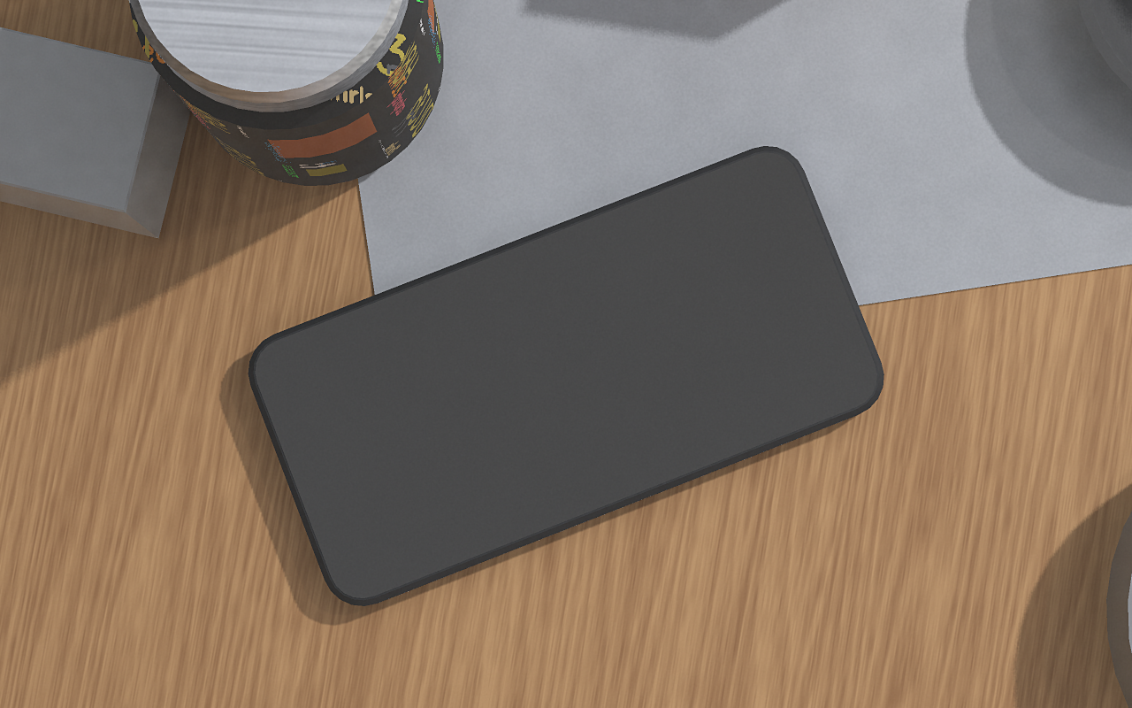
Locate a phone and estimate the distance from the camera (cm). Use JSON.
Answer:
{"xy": [565, 375], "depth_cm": 62.1}

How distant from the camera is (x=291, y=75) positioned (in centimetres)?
52.5

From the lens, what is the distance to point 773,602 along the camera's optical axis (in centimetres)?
62.5

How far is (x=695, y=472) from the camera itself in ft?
2.03

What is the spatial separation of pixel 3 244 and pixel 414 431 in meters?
0.12

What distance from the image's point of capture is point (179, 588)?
62.6 centimetres

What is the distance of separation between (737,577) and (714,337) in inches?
2.44

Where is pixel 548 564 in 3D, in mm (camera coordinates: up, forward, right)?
(-54, 626, -4)

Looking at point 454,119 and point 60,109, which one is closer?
point 60,109

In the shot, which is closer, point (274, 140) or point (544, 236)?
point (274, 140)

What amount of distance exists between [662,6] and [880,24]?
57 mm

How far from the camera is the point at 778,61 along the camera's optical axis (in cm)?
63.6

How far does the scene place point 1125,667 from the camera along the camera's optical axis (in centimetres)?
61.1

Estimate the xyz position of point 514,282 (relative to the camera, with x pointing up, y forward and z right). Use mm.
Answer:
(18, 623, -13)

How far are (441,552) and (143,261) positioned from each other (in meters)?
0.11

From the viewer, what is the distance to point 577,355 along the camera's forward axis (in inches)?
24.48

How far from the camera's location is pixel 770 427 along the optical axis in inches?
24.42
